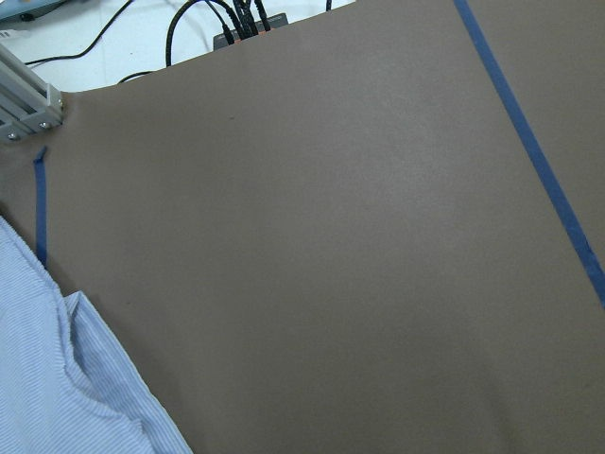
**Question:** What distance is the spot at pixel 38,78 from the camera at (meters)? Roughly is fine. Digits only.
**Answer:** 0.38

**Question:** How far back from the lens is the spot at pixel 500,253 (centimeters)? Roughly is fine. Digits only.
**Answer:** 30

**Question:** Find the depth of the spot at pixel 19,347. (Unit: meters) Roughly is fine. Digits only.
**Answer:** 0.34

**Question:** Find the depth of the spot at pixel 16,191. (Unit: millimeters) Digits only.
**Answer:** 399

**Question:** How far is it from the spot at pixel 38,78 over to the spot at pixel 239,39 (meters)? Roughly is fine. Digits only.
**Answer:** 0.21

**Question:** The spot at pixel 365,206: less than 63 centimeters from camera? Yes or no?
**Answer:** yes

